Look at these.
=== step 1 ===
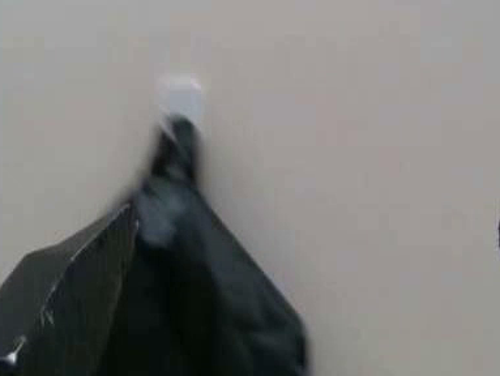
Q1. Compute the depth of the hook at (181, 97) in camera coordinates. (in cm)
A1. Depth: 47.6 centimeters.

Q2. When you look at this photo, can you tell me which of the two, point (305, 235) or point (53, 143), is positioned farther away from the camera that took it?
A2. Farther: point (53, 143)

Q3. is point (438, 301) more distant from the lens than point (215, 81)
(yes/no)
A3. No

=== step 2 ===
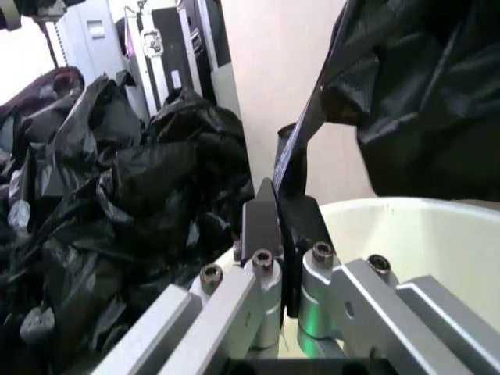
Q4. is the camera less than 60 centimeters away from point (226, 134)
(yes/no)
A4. No

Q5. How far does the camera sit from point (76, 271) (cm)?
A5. I'd estimate 58.1 centimeters.

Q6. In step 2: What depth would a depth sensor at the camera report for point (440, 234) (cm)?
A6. 21.4 centimeters from the camera.

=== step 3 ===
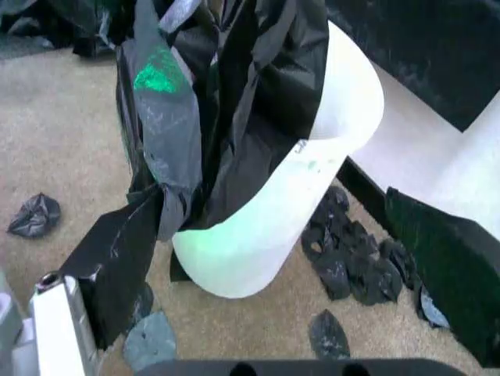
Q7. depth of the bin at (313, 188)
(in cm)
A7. Roughly 23.9 centimeters.

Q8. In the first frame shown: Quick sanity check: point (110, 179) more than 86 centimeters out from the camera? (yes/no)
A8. No

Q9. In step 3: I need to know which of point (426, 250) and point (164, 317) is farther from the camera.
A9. Point (164, 317).

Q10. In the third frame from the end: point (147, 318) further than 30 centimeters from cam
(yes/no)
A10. Yes

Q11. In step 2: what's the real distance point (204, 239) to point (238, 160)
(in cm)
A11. Around 20.2 centimeters, point to point.

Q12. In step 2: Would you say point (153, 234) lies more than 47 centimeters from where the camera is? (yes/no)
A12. Yes

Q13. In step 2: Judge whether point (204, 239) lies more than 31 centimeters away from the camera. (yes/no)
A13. Yes

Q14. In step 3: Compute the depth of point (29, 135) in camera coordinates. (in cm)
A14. Estimated at 46.9 centimeters.

